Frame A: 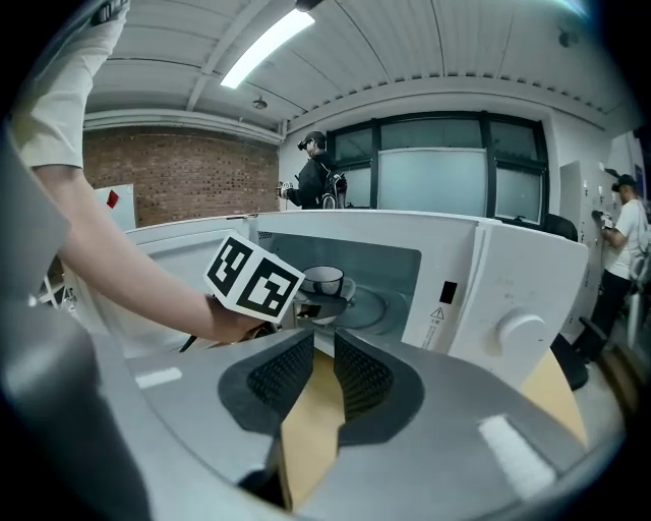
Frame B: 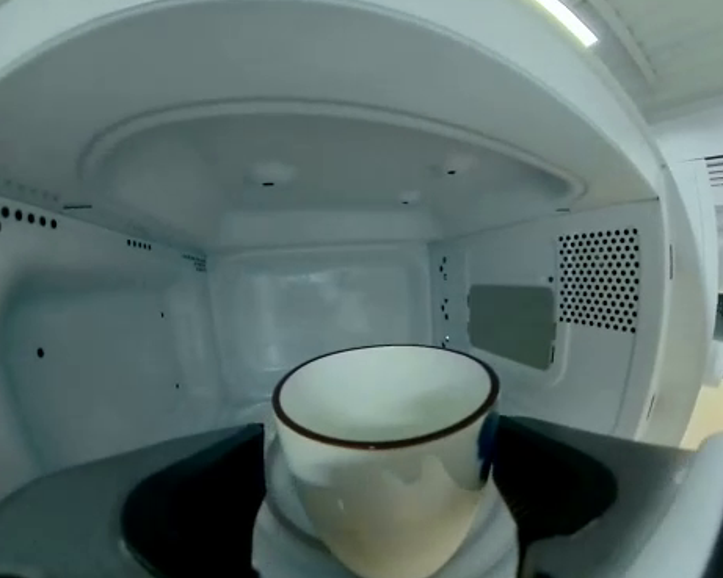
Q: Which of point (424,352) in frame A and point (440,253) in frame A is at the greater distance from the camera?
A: point (440,253) in frame A
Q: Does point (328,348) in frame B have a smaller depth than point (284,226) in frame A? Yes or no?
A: no
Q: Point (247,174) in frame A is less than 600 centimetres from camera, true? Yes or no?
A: yes
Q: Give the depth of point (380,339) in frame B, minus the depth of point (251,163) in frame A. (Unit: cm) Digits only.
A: -215
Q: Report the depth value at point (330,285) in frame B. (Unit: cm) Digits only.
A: 30
